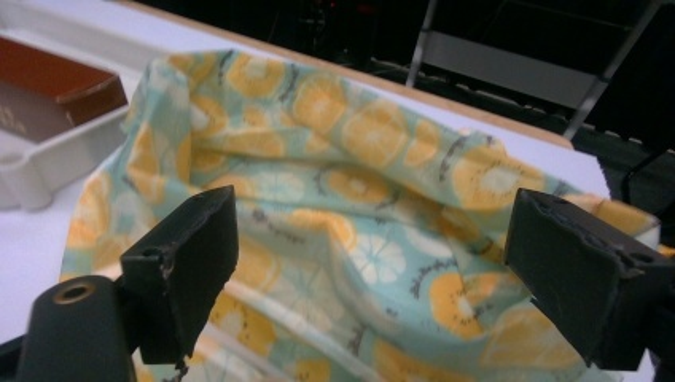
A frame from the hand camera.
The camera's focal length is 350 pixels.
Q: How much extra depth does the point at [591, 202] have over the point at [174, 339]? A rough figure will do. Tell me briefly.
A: Roughly 83 millimeters farther from the camera.
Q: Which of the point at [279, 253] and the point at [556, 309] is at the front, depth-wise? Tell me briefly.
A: Closer: the point at [556, 309]
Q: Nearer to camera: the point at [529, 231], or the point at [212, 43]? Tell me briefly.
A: The point at [529, 231].
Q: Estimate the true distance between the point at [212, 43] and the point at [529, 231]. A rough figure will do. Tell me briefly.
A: Just about 502 millimeters.
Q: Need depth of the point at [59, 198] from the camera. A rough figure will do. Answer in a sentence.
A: The camera is 233 millimeters from the point at [59, 198].
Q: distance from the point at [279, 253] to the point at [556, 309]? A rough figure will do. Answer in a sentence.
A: I'd say 112 millimeters.
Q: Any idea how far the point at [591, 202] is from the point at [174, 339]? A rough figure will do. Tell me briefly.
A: Looks like 165 millimeters.
